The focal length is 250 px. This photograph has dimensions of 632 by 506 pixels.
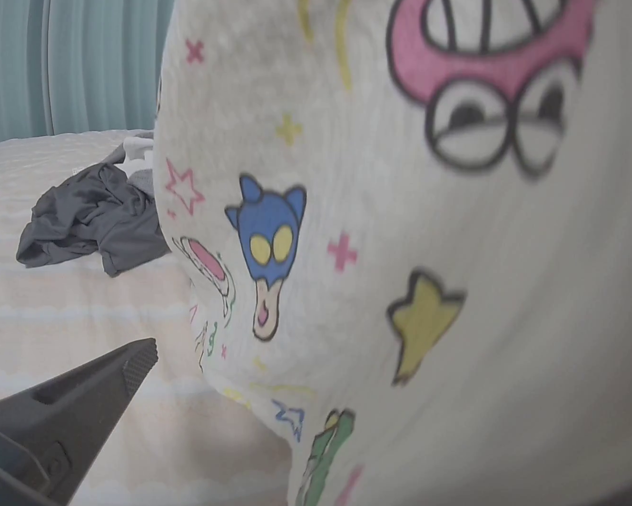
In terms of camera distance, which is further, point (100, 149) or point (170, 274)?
point (100, 149)

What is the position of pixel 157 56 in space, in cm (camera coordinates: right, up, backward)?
(-75.2, 96.1, -80.9)

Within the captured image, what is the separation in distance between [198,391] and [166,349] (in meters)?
0.047

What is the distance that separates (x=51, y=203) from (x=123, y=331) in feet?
0.741

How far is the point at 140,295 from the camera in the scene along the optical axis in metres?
0.209

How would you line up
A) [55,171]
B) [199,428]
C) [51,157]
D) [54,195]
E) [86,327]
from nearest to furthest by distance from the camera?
[199,428] → [86,327] → [54,195] → [55,171] → [51,157]

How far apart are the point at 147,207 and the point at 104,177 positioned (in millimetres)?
112

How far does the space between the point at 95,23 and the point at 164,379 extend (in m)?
1.494

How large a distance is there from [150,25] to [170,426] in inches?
58.26

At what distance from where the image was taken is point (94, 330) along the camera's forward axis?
162 millimetres

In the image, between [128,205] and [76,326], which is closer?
[76,326]

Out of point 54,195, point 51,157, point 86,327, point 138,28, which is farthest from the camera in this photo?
point 138,28

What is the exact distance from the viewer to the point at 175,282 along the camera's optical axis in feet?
0.779

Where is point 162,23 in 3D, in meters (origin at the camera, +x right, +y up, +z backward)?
(-0.699, 1.102, -0.721)

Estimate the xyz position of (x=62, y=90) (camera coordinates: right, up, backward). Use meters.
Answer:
(-1.204, 0.762, -0.627)

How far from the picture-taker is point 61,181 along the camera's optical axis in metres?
0.341

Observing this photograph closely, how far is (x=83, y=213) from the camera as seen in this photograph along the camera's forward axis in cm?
20.9

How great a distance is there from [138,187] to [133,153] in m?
0.156

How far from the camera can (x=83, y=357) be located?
14.0cm

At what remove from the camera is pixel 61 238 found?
0.195 meters

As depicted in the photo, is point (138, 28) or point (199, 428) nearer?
point (199, 428)

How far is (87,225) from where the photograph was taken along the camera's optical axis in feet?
0.687

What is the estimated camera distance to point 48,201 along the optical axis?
0.204m
